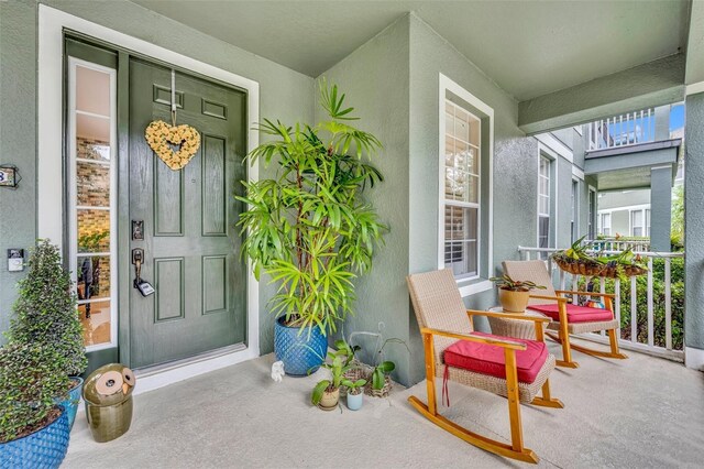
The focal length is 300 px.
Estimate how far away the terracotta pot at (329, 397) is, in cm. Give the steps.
Endpoints: (329, 388), (329, 410)
Actual size ≈ 13.7 cm
Size in the image = 410 - 388 = 22 px
Depth = focal length * actual size / size in the image = 300 * 13.7 / 22 = 186.8 cm
